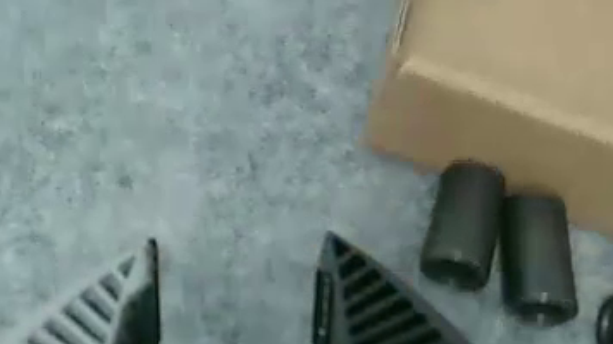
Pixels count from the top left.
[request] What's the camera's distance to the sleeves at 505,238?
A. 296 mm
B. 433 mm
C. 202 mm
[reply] C.
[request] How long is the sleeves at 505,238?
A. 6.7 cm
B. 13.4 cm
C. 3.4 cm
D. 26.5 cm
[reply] C.
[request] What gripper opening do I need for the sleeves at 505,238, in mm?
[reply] 17 mm
